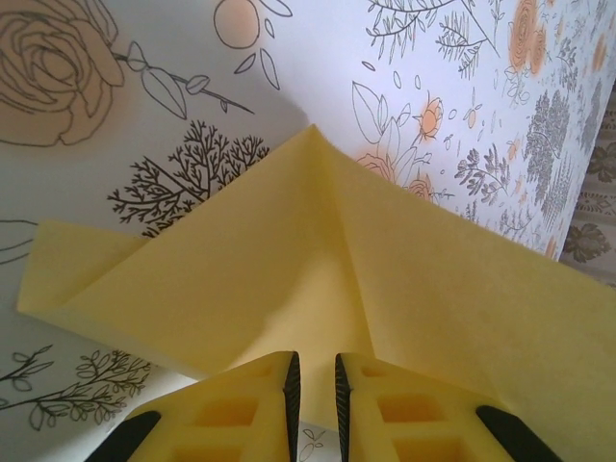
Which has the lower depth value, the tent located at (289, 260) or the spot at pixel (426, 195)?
The tent located at (289, 260).

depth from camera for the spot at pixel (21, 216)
6.3 centimetres.

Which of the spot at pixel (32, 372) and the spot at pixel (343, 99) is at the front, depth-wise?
The spot at pixel (32, 372).

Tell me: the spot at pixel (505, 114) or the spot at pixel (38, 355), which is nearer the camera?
The spot at pixel (38, 355).

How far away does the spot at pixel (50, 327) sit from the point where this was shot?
7.1 centimetres.

